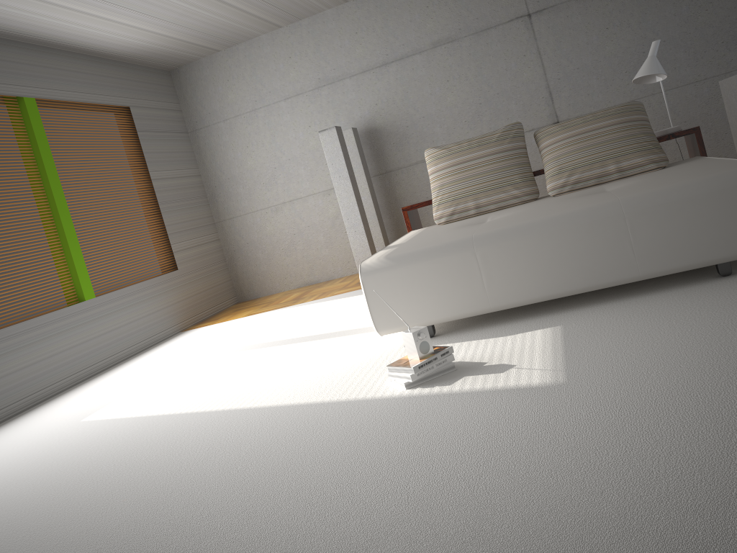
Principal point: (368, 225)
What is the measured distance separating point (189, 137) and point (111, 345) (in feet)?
10.5

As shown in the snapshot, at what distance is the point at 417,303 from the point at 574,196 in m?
1.30

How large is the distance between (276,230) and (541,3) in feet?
13.5

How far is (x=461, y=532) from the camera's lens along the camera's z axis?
5.25ft

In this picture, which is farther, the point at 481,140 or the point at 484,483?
the point at 481,140

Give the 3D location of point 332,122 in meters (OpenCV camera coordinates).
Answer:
(-0.44, -1.25, 7.72)

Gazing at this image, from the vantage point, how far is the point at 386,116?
7.53 m

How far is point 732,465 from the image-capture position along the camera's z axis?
61.4 inches

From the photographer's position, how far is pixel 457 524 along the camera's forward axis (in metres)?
1.64

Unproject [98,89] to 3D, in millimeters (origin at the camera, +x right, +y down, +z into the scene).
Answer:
(-2877, -1450, 6791)

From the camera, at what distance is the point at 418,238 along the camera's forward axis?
4197 millimetres

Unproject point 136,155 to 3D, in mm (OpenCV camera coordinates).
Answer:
(-2730, -819, 7484)

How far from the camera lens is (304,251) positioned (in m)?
8.03

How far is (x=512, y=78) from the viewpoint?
710 cm

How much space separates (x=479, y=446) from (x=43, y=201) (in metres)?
5.13

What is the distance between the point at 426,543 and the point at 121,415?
2870 mm

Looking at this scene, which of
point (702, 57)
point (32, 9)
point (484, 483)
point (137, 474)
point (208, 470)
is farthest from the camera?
point (702, 57)

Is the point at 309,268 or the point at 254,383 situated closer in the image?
the point at 254,383

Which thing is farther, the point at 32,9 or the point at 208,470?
the point at 32,9

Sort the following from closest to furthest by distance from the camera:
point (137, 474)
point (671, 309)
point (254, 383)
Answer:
point (137, 474)
point (671, 309)
point (254, 383)

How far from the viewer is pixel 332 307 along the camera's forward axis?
5.79 m

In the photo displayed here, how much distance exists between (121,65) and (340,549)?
6.78 meters

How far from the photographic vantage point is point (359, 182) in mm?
7349
